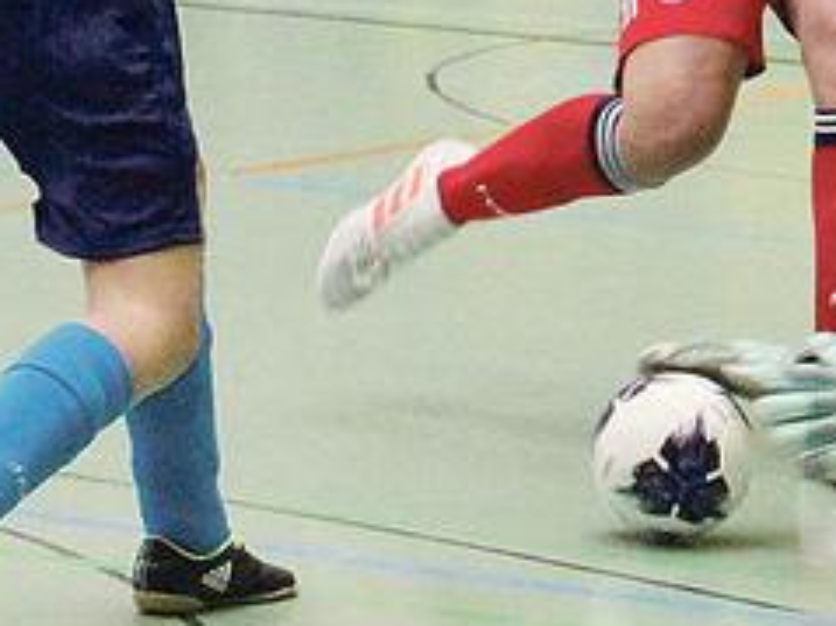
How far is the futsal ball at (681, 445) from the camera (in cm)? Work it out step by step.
Opposite edges: (672, 372), (672, 538)
Actual span ≈ 20.6 cm
Span in the image = 538 − 372 = 166 px
Focal length ≈ 3950 px
Distance = focal length × actual span ÷ span in the image = 3950 × 20.6 ÷ 166 = 490.2 cm
